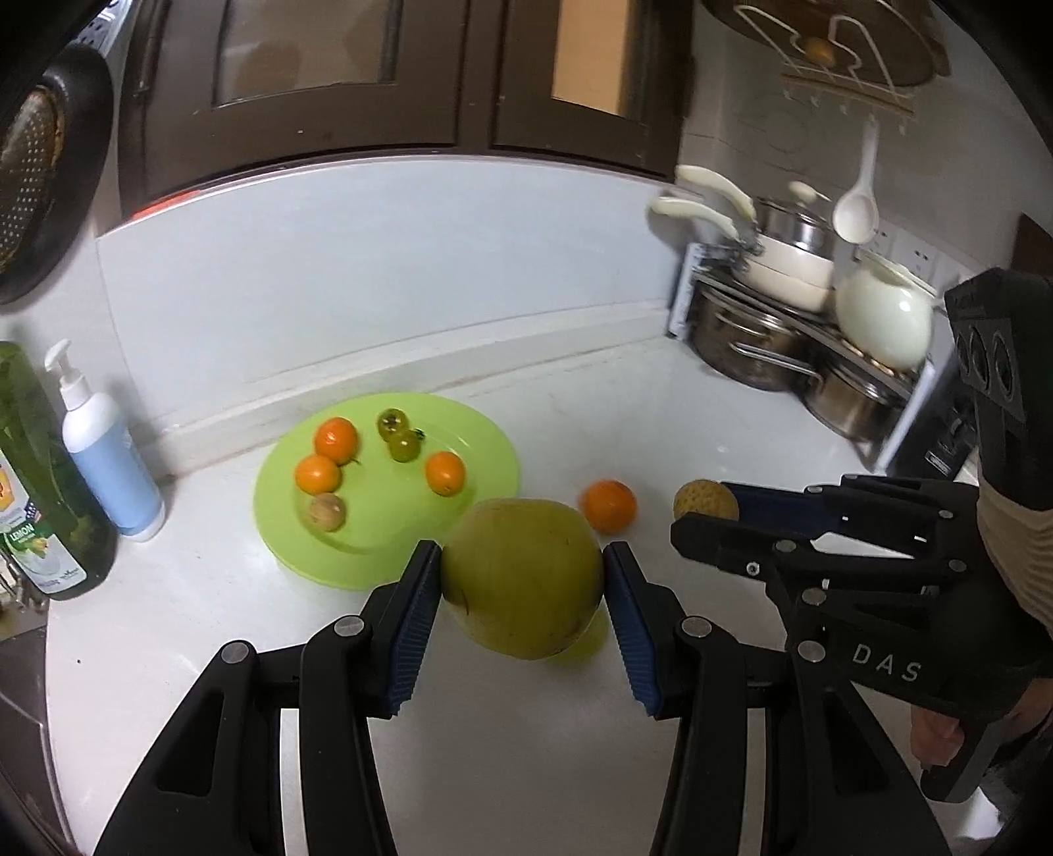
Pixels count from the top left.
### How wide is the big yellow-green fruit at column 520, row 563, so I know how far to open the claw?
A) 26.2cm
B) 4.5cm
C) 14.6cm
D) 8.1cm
B

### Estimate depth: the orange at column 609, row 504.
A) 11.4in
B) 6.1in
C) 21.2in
A

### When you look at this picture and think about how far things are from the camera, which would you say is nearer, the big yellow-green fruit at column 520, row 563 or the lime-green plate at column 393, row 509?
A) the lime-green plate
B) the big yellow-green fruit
B

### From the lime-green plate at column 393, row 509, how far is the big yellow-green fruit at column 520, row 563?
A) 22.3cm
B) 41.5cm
A

